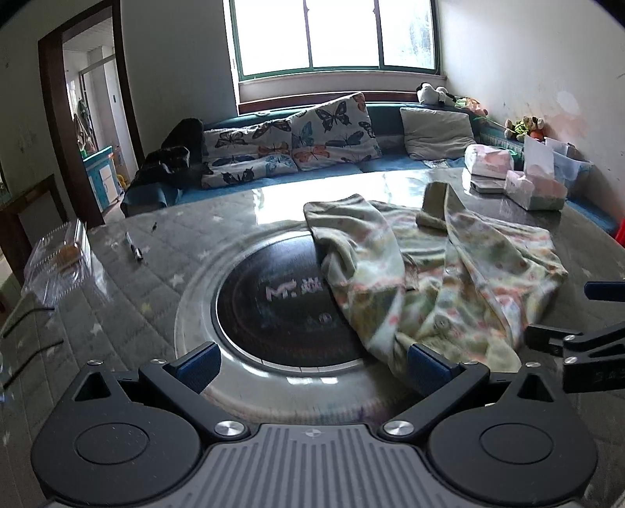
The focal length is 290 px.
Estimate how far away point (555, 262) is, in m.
0.29
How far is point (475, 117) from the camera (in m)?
1.89
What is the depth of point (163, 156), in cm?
135.0
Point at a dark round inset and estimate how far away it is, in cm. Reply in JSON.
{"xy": [274, 305], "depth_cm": 30.9}
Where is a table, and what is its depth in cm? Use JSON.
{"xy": [129, 281], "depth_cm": 36.6}
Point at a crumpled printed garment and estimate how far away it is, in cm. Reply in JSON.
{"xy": [426, 270], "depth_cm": 32.7}
